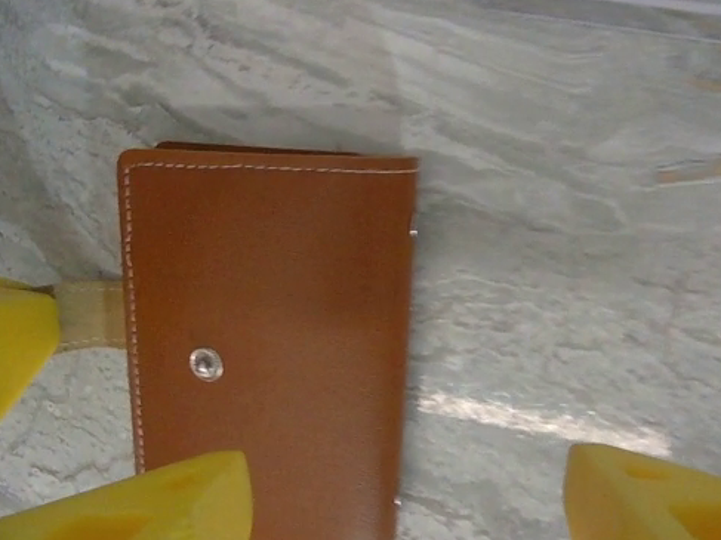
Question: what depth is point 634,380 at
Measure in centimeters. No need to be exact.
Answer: 14 cm

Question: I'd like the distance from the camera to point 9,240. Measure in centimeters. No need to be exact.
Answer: 19 cm

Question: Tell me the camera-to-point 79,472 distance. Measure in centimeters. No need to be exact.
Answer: 20 cm

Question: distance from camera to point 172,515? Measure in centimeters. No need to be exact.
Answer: 7 cm

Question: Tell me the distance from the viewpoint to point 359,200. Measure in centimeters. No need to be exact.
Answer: 13 cm

